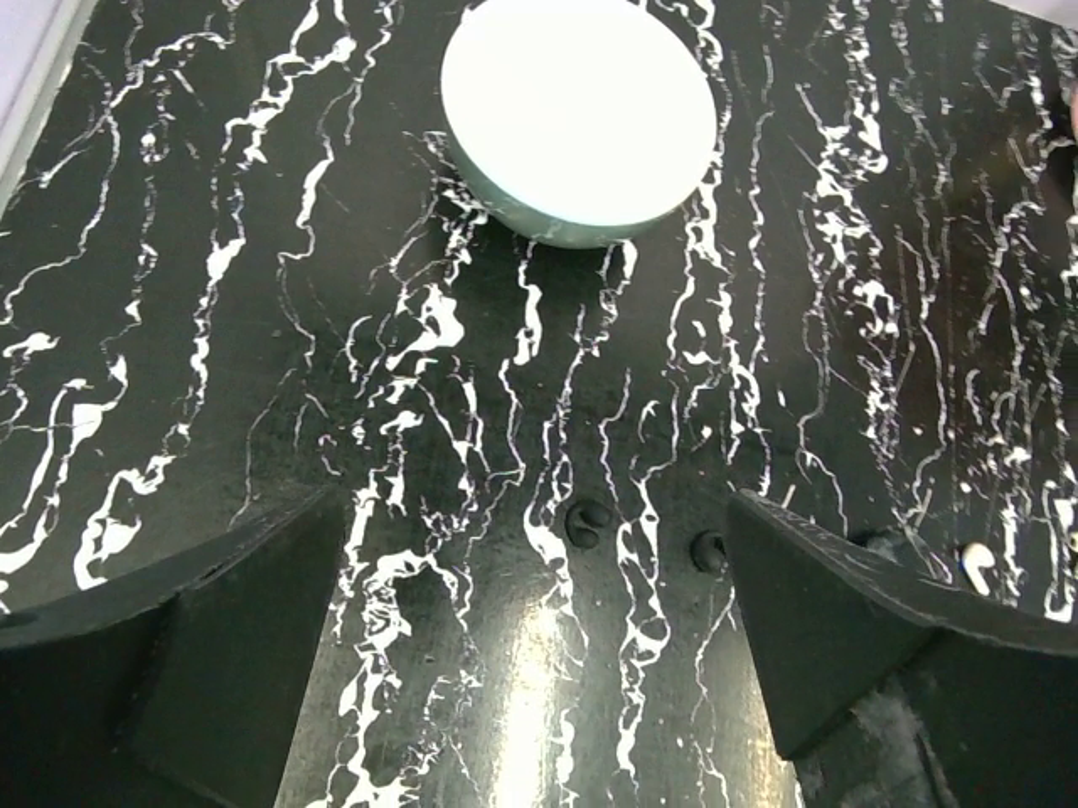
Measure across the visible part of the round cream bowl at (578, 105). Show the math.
Physical span ≈ 15.1 cm
Edge pixels: (448, 124), (716, 124)
Span in the image = 716 − 448 = 268 px
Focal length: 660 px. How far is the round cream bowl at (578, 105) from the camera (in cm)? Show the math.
Depth = focal length × physical span / span in the image = 660 × 15.1 / 268 = 37.2 cm
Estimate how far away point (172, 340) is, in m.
0.347
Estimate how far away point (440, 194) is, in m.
0.404
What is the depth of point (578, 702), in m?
0.347
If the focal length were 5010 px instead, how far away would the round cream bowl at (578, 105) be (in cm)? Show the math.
Depth = focal length × physical span / span in the image = 5010 × 15.1 / 268 = 282.3 cm
